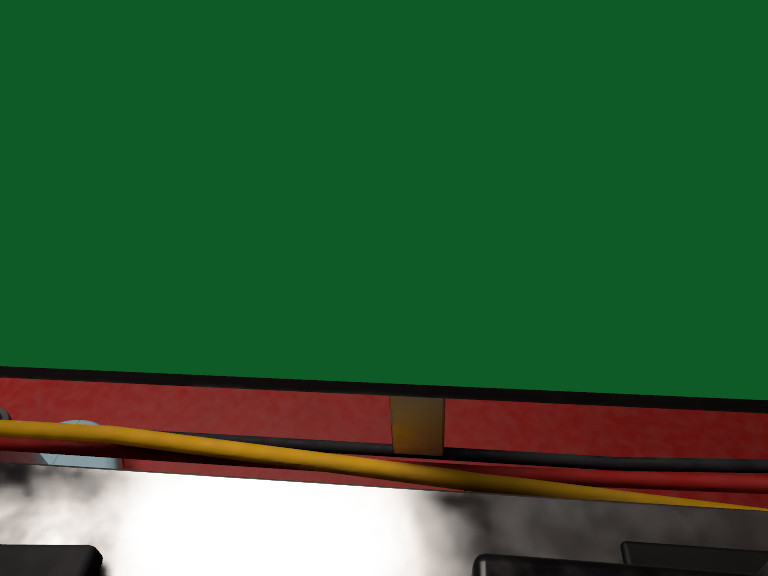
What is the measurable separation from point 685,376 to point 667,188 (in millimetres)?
88

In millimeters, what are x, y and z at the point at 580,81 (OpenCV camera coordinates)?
(52, -54, 148)

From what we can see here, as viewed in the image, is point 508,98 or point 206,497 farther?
point 206,497

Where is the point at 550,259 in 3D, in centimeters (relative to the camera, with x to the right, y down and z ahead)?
(5.5, -0.9, 18.7)

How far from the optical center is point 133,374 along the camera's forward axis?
26.4cm

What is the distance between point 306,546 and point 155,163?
26.24 inches

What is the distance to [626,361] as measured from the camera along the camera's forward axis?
0.706 feet

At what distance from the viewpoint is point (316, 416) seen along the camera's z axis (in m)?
1.976

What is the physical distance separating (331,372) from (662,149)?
148 mm

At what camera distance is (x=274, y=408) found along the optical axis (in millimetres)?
2011

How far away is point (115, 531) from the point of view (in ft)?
2.487

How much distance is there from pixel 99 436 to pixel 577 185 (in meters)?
0.946

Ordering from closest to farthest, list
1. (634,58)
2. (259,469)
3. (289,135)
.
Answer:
(634,58), (289,135), (259,469)

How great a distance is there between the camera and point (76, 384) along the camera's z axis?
84.49 inches

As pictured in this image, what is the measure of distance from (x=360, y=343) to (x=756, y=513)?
756 mm

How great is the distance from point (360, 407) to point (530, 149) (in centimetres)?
189.4

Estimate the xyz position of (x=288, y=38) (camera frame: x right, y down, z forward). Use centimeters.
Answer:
(-2.5, -6.6, 14.8)

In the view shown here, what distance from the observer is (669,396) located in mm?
237

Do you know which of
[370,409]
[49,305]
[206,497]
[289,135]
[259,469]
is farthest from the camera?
[370,409]

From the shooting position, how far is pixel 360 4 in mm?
141

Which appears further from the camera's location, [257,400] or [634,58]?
[257,400]

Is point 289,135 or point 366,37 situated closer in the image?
point 366,37

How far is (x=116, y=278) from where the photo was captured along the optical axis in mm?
213
